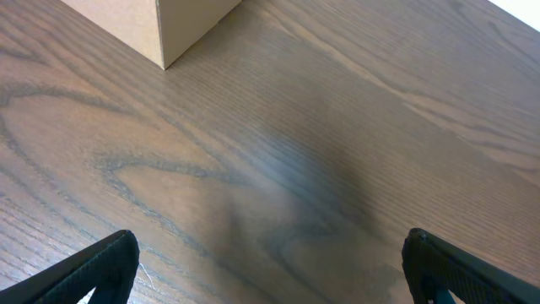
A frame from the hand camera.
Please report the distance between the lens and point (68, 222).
7.3 inches
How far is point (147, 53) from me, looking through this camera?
9.8 inches
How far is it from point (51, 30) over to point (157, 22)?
4.3 inches
